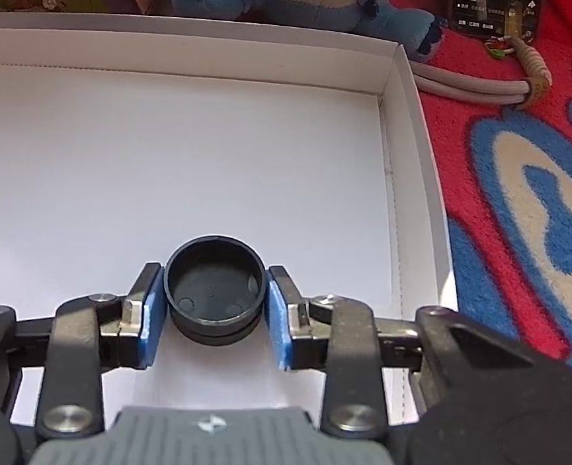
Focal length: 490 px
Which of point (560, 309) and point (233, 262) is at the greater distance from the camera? Point (560, 309) is deeper.
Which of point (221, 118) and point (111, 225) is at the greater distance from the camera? Point (221, 118) is deeper.
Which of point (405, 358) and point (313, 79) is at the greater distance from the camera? Point (313, 79) is deeper.
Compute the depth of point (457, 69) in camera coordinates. It's roughly 271 millimetres from the lens.
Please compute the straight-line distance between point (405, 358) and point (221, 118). approx 162 millimetres
